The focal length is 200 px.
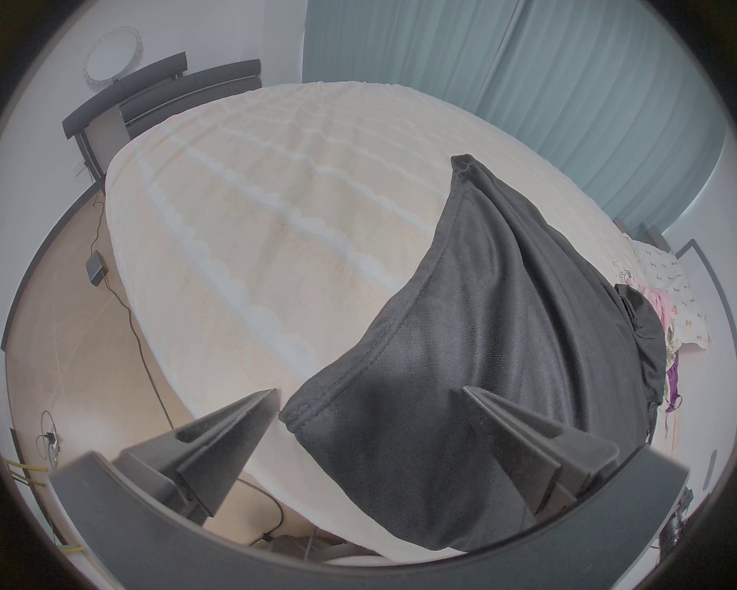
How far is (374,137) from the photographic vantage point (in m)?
0.268

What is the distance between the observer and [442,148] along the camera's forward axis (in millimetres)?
299

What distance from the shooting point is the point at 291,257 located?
135 mm

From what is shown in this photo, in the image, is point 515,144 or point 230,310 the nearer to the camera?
point 230,310

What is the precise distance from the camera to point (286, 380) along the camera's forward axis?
99 mm

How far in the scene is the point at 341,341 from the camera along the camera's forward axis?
114 millimetres

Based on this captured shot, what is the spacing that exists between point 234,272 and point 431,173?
0.851 ft

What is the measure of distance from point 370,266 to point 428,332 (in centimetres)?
6.1

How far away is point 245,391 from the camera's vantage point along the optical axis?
0.093 meters

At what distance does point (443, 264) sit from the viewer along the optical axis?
0.492 ft

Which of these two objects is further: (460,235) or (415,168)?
(415,168)

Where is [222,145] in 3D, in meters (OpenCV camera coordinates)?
(-0.212, -0.217, 0.206)

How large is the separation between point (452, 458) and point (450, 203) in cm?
22.5

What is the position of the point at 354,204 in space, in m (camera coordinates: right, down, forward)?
(-0.011, -0.082, 0.173)

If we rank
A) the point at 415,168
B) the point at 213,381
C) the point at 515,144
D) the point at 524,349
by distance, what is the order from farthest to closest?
1. the point at 515,144
2. the point at 415,168
3. the point at 524,349
4. the point at 213,381

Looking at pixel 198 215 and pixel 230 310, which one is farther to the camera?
pixel 198 215

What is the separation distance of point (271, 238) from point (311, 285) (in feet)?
0.176

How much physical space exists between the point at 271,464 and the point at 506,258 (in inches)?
9.49

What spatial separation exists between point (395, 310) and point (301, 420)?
83 mm

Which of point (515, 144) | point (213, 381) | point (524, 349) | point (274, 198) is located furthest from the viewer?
point (515, 144)

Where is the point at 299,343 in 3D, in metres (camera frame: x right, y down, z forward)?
(-0.039, 0.028, 0.109)

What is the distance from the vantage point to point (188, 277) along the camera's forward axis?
0.115 m

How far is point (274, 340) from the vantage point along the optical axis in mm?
108
